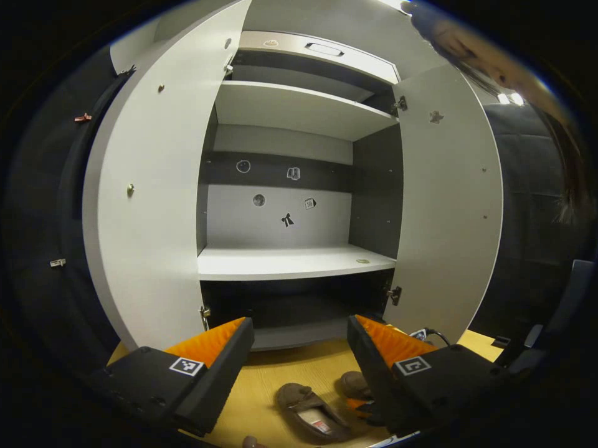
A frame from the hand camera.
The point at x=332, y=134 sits 65.2 cm from the camera.
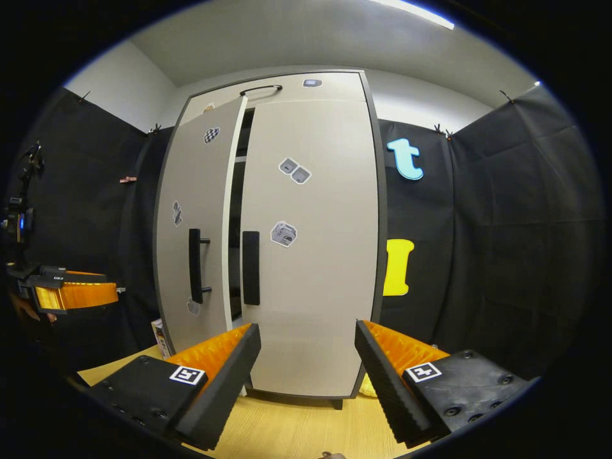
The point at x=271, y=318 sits 34.7 cm from the camera.
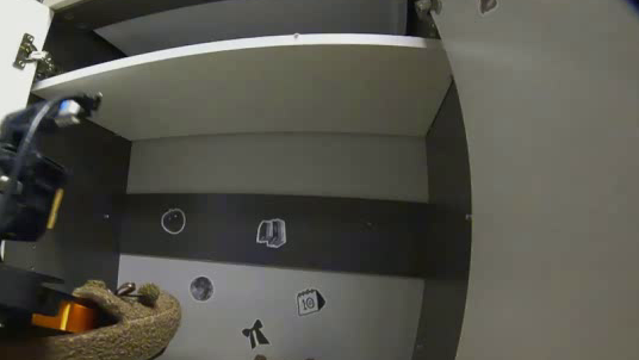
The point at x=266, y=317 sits 51.3 cm from the camera.
